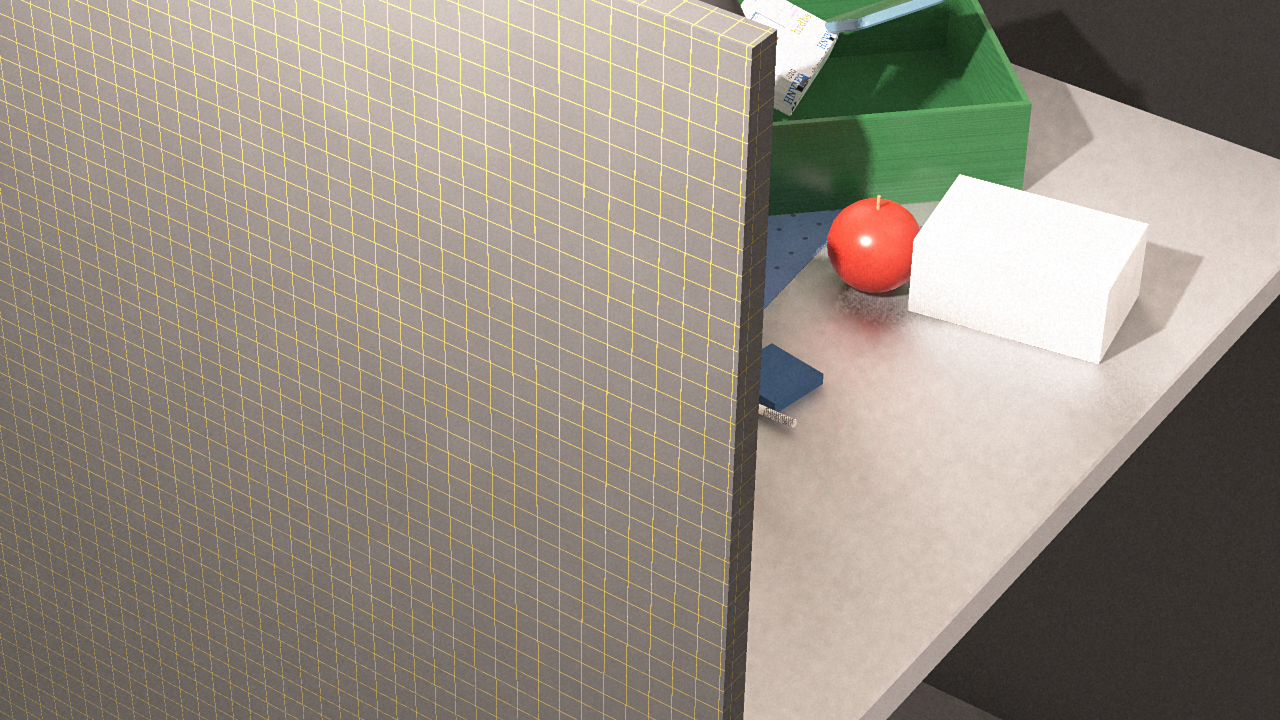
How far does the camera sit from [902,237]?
2.01 meters

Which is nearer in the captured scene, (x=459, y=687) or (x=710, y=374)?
(x=710, y=374)

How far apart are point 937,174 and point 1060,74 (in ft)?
1.46

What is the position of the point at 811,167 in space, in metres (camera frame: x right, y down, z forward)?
(0.119, -0.134, 2.095)

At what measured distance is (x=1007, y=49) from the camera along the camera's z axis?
2.54 m

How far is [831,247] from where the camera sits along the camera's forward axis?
6.638 feet

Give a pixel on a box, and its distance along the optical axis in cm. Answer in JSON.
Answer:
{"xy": [1027, 268], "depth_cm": 196.5}

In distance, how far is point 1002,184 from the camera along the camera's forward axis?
2.13 meters

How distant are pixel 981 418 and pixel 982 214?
157 mm

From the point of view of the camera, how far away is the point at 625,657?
1546 millimetres

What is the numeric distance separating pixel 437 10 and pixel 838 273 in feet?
2.25

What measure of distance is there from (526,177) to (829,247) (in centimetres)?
64.4

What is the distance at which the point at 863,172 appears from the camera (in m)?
2.10

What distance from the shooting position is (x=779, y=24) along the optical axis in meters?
2.15

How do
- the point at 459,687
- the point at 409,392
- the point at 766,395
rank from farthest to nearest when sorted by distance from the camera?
1. the point at 766,395
2. the point at 459,687
3. the point at 409,392

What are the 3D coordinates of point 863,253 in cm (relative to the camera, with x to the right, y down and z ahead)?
(14.9, -7.1, 200.5)

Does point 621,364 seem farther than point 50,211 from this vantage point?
No

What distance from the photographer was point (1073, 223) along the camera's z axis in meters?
2.01
